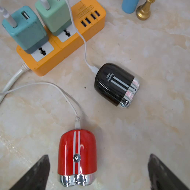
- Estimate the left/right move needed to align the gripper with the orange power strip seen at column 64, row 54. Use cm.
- 6.4 cm left.
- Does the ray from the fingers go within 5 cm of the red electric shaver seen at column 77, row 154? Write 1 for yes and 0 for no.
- 0
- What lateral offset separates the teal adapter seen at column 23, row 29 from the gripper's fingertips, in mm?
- 95 mm left.
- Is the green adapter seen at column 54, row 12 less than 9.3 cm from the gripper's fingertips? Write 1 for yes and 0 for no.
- 0
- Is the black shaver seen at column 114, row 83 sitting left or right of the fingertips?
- Right.
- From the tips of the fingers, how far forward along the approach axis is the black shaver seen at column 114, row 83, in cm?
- Roughly 12.0 cm.
